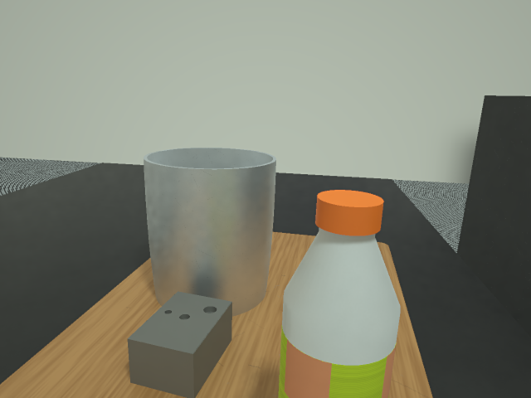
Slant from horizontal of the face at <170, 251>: 88°
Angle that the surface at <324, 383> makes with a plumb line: 0°
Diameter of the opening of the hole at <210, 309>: 1.1cm
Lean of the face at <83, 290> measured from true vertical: 90°
